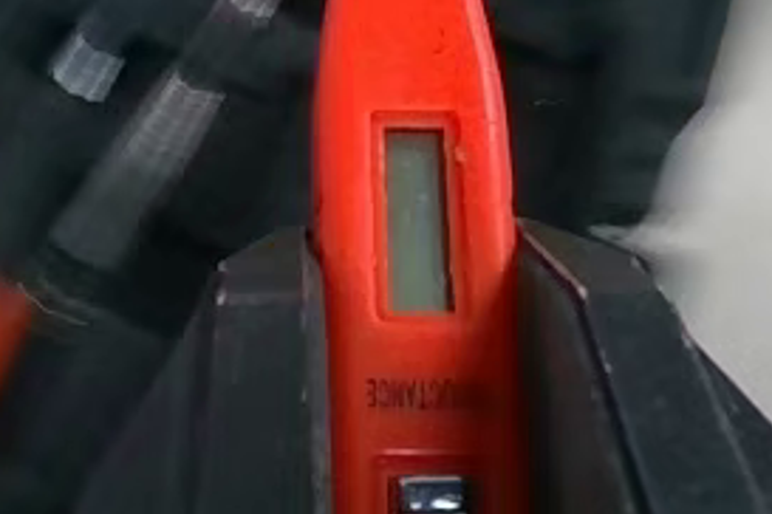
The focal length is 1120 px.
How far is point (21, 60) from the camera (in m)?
0.20
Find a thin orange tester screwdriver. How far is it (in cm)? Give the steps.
Location: (411, 235)
Edges: (314, 215), (509, 208)
Size in the image = sqrt((509 - 314)^2 + (215 - 208)^2) = 195 px
True size: about 1.6 cm
Distance from the camera = focal length * true size / size in the image = 1120 * 1.6 / 195 = 9.2 cm
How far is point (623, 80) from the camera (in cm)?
21.6
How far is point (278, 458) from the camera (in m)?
0.06
